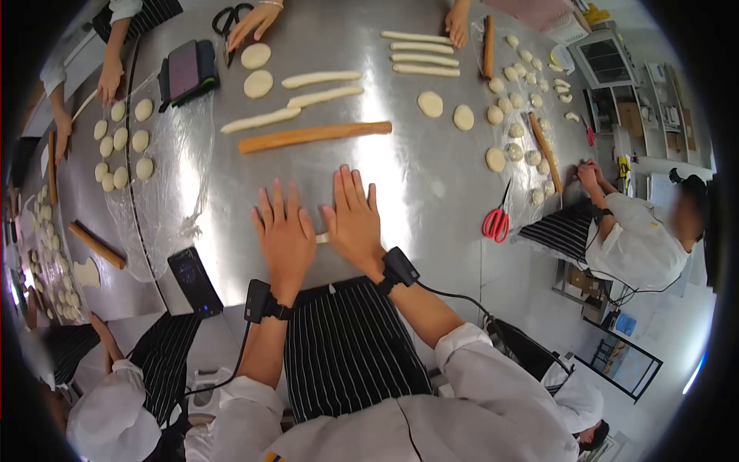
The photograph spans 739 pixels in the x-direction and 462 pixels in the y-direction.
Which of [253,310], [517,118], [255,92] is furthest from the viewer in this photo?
[517,118]

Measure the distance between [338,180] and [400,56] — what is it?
0.33 metres

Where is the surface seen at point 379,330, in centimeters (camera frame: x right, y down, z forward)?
(4.9, 28.5, 65.4)

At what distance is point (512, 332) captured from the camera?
1.49 m

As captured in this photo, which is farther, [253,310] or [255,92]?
[255,92]

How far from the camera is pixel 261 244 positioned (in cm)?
41.5

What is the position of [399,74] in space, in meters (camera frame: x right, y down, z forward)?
(0.082, -0.358, 0.438)

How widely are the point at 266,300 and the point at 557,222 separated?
1.06 m

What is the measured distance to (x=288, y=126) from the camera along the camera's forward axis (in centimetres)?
43.4

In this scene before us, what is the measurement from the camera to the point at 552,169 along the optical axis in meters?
0.60

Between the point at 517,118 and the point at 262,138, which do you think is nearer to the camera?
the point at 262,138

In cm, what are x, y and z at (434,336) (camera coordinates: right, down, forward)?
(13.4, 19.1, 39.5)

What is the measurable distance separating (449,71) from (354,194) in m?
0.40

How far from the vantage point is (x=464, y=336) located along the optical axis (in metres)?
0.34

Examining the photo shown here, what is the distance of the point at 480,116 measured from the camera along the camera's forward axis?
1.655ft

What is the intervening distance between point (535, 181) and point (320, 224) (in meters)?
0.65

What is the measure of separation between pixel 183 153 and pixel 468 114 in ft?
2.17

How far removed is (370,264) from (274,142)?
0.30 metres

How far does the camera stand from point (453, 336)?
0.35 meters

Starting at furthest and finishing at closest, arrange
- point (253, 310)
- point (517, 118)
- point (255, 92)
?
point (517, 118) > point (255, 92) > point (253, 310)

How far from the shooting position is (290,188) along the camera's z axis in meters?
0.43

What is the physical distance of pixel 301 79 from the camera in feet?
1.26
